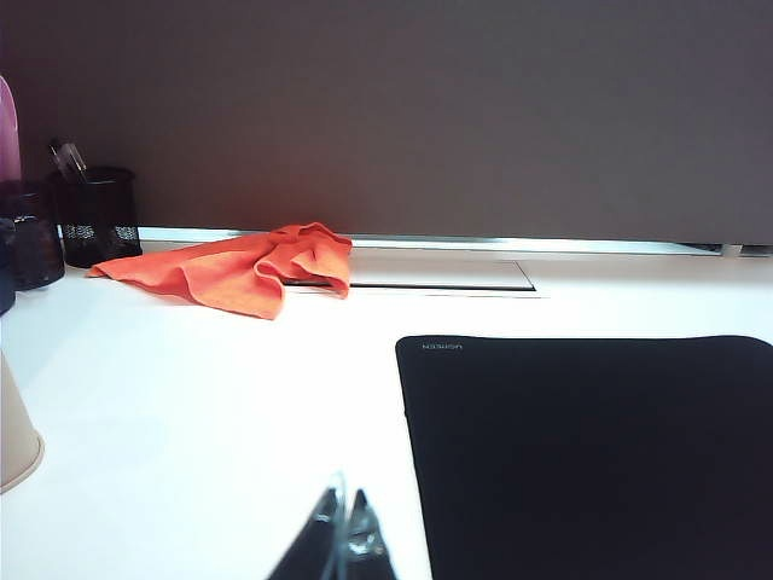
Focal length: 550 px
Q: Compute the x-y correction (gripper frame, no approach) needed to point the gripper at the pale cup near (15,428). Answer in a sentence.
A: The alignment correction needed for the pale cup near (15,428) in the end effector's frame is 220 mm to the left and 150 mm down.
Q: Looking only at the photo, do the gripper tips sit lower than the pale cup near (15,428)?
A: Yes.
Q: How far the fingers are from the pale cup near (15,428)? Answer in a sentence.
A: From the end effector fingertips to the pale cup near (15,428) it is 321 mm.
